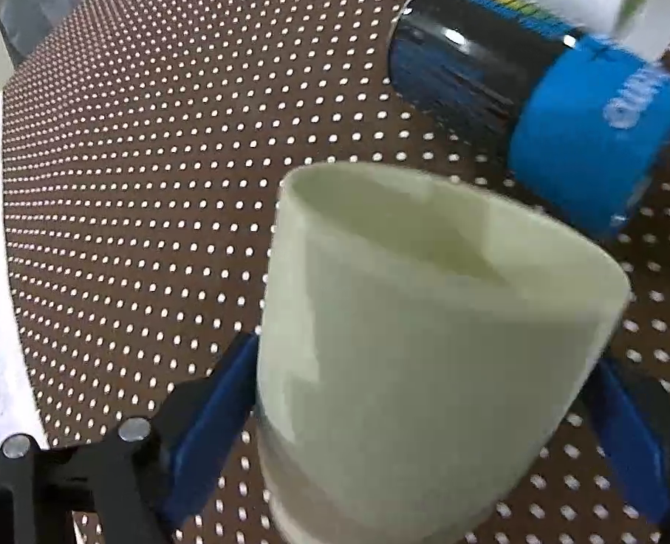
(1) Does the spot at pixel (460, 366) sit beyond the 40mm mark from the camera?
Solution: Yes
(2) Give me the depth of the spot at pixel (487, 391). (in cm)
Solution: 6.9cm
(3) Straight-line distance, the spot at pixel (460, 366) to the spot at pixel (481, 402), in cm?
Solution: 0.9cm
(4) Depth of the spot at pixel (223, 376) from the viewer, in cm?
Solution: 10.1cm
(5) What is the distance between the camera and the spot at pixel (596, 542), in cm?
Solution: 11.9cm
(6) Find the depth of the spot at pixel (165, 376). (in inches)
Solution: 7.9in
